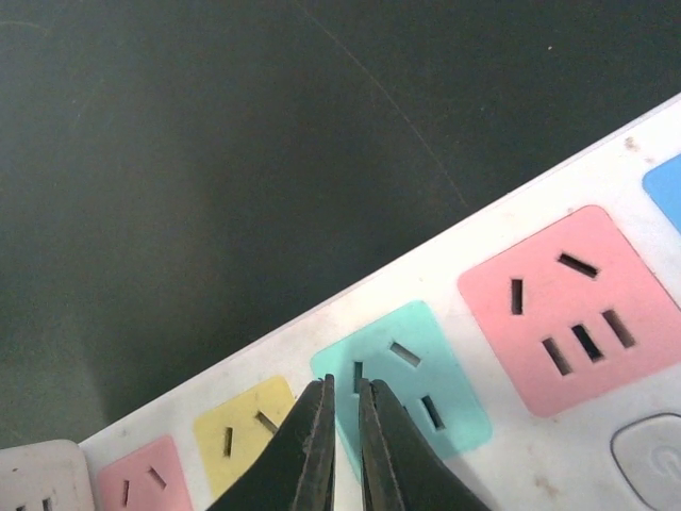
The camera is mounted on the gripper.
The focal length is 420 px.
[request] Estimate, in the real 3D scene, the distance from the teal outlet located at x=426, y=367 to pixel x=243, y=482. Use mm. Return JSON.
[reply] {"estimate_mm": 59}
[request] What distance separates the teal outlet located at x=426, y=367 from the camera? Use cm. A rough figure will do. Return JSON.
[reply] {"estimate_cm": 10}
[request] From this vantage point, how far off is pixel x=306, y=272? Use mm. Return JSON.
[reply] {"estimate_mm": 144}
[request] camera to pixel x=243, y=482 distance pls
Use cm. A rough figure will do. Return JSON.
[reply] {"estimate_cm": 5}
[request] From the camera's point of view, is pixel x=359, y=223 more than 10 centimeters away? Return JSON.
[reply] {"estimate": true}
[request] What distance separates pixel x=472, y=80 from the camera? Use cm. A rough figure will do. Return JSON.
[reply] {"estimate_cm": 13}
